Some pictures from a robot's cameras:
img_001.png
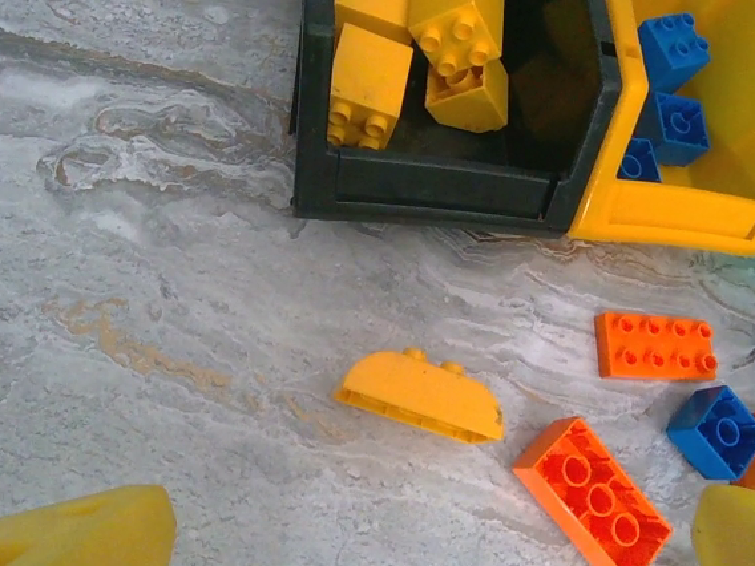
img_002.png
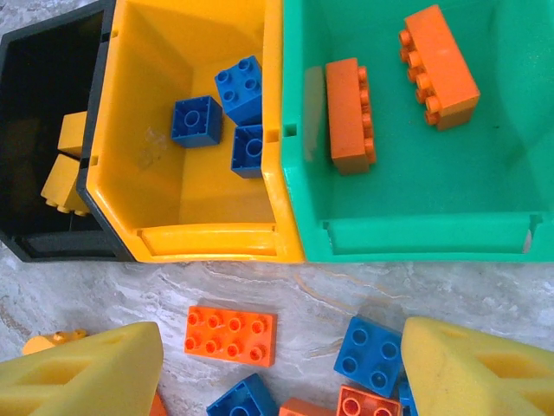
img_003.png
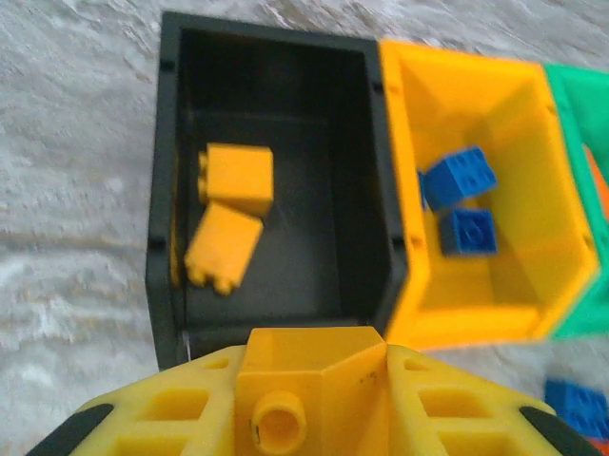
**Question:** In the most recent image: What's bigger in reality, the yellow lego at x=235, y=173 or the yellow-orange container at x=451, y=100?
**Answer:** yellow-orange container

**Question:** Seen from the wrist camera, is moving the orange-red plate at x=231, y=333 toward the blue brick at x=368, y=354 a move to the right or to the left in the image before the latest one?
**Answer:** right

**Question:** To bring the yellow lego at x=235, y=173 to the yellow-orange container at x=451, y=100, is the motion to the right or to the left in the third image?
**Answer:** right

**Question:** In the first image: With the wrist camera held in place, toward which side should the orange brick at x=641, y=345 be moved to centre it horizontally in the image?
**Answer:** left

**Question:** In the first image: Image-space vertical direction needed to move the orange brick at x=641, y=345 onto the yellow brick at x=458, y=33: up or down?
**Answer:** up

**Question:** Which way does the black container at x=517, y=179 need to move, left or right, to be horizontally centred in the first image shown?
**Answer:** left

